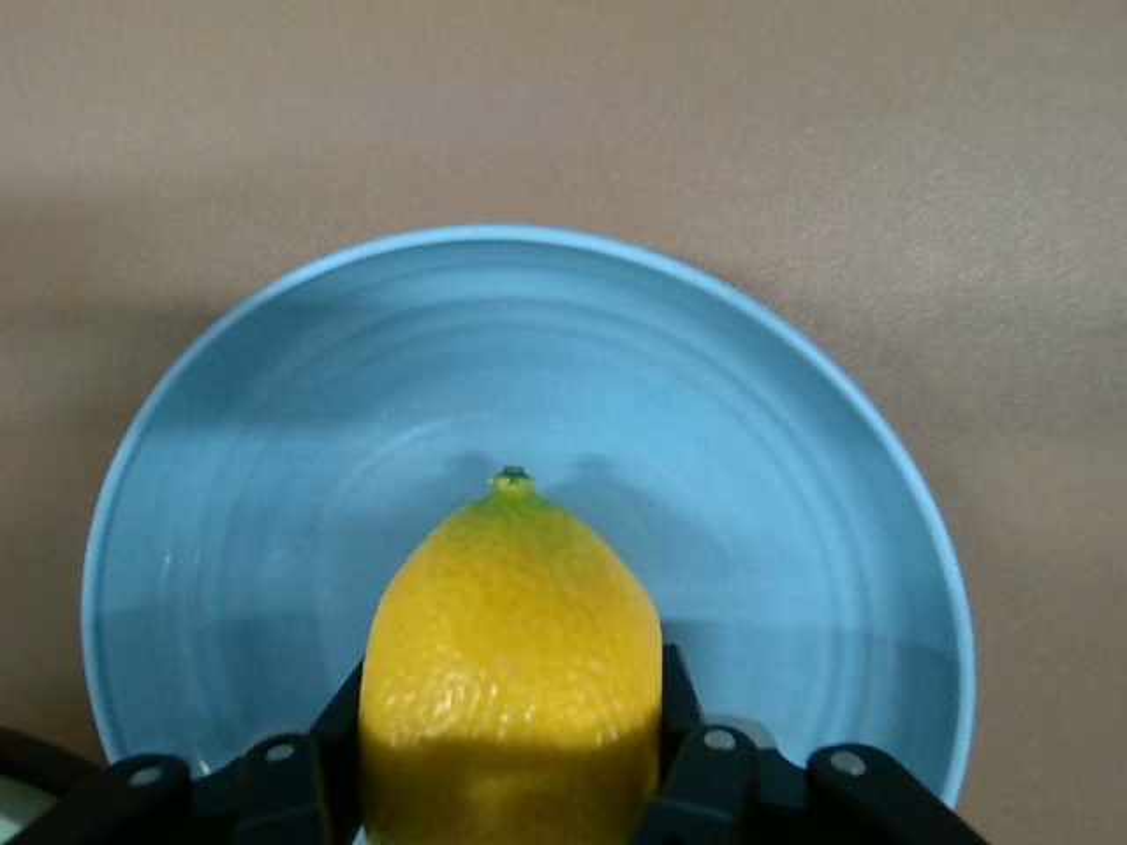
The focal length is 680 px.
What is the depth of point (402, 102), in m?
0.155
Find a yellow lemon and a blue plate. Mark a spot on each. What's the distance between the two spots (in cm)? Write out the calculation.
Yellow lemon: pixel (513, 653), depth ~ 10.9 cm
Blue plate: pixel (319, 458), depth ~ 15.7 cm
Gap across the image ~ 5.7 cm
Depth gap = 15.7 - 10.9 = 4.8 cm
Distance = sqrt(gap across the image**2 + depth gap**2) = sqrt(5.7**2 + 4.8**2) = 7.5 cm
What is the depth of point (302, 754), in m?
0.109
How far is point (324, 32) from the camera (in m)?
0.155
